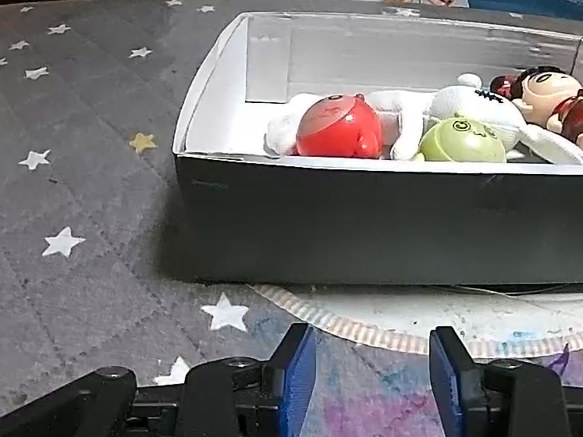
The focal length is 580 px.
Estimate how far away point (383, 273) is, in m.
0.265
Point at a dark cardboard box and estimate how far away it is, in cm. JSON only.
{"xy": [447, 226], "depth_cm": 24.8}
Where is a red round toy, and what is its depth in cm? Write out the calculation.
Location: (337, 126)
Edges: (300, 124), (382, 127)
Span in pixels = √((382 - 300)² + (127 - 124)²) = 82 px
Actual span ≈ 4.4 cm
Distance = focal length × actual span / span in pixels = 580 × 4.4 / 82 = 31.1 cm
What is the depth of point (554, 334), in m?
0.256
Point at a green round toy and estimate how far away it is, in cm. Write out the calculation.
Location: (463, 142)
Edges: (421, 139), (500, 139)
Span in pixels = 500 - 421 = 79 px
Actual span ≈ 4.1 cm
Distance = focal length × actual span / span in pixels = 580 × 4.1 / 79 = 30.1 cm
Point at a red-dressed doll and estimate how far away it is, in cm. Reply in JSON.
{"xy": [567, 110], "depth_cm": 33.9}
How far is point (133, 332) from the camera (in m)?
0.236
